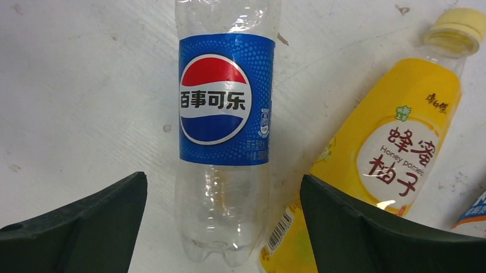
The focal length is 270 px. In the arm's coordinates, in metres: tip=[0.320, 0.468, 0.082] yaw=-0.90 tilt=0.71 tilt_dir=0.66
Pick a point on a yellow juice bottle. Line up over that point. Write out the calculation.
Yellow juice bottle: pixel (376, 161)
Where the gripper would land: (222, 169)
Error right in the image ≈ 0.092 m
Error up in the image ≈ 0.005 m
Image right, in the arm's axes = (cos(yaw), sin(yaw)) = (cos(-0.90), sin(-0.90)) = (0.622, -0.783)
Image up, in the arm's axes = (-sin(yaw), cos(yaw)) = (0.783, 0.622)
Move = error right · image right + error up · image up = 0.092 · (0.622, -0.783) + 0.005 · (0.783, 0.622) = (0.061, -0.069) m
Target = tip + move = (0.320, 0.468) + (0.061, -0.069) = (0.381, 0.399) m
Distance to move = √(0.061² + (-0.069)²) = 0.092 m
Already lined up (within 0.02 m)? 0.092 ≥ 0.02, so no
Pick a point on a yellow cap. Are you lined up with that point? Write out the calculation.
Yellow cap: pixel (466, 21)
Where the gripper would land: (222, 169)
Error right in the image ≈ 0.153 m
Error up in the image ≈ 0.090 m
Image right, in the arm's axes = (cos(yaw), sin(yaw)) = (cos(-0.90), sin(-0.90)) = (0.622, -0.783)
Image up, in the arm's axes = (-sin(yaw), cos(yaw)) = (0.783, 0.622)
Move = error right · image right + error up · image up = 0.153 · (0.622, -0.783) + 0.090 · (0.783, 0.622) = (0.166, -0.064) m
Target = tip + move = (0.320, 0.468) + (0.166, -0.064) = (0.486, 0.404) m
Distance to move = √(0.166² + (-0.064)²) = 0.178 m
Lined up (within 0.02 m)? 0.178 ≥ 0.02, so no
